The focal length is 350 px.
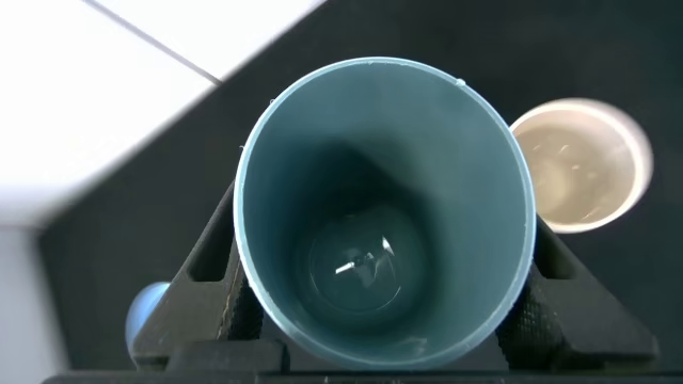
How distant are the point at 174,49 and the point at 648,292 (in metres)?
0.470

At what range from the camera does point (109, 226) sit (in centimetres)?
47.7

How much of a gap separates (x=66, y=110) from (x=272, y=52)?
0.231 metres

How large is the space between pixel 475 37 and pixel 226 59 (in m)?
0.272

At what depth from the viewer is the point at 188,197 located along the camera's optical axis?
1.409 ft

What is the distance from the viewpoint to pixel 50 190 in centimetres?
46.8

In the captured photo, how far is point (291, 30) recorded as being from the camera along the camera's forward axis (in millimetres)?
404

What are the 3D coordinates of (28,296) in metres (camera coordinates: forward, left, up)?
(0.484, 0.435, -0.149)

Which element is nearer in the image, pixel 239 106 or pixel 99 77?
pixel 99 77

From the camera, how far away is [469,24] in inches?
12.86

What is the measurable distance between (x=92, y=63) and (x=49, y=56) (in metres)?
0.032

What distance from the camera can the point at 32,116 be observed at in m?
0.352

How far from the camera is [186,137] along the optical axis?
44.5 cm

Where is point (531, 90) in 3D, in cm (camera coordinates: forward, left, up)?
(29.9, -17.2, 8.8)

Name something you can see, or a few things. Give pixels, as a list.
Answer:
- teal cup [381, 208]

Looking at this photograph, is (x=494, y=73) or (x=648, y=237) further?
(x=494, y=73)

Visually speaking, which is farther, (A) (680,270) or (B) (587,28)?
(B) (587,28)

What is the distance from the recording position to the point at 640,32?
27.5 centimetres
